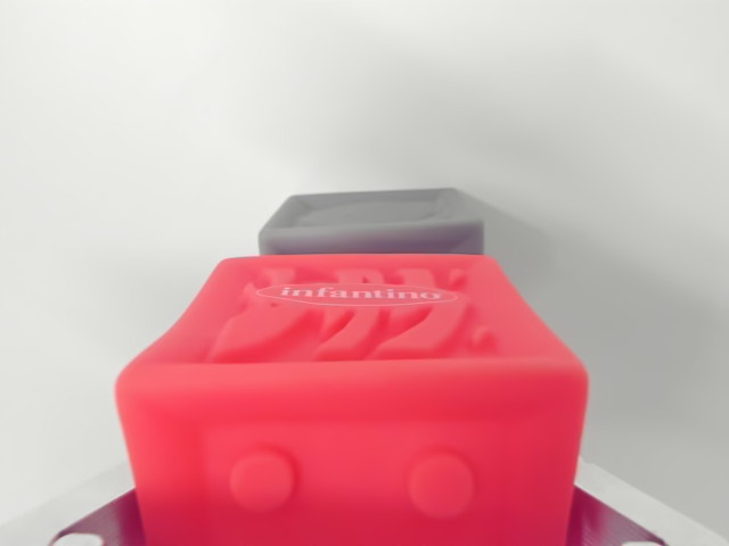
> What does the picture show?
A red block marked "infantino" is in front of a grey block on a pale surface, with parts of the gripper at the bottom corners.
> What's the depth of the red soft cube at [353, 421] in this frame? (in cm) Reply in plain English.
From where the picture was taken, the red soft cube at [353, 421] is about 7.0cm away.
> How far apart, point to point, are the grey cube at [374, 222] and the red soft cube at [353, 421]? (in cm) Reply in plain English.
The actual distance between the grey cube at [374, 222] and the red soft cube at [353, 421] is close to 7.6cm.
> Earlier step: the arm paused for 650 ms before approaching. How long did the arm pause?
650 ms
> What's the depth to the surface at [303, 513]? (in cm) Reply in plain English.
The distance from the camera to the surface at [303, 513] is 7.5cm.
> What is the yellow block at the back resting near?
The block at the back is grey, not yellow, and it sits behind the front block.
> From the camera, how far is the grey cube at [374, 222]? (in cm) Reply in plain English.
Seen from the camera, the grey cube at [374, 222] lies at a depth of 13.9cm.
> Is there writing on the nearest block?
Yes, the nearest block has writing on its top face.
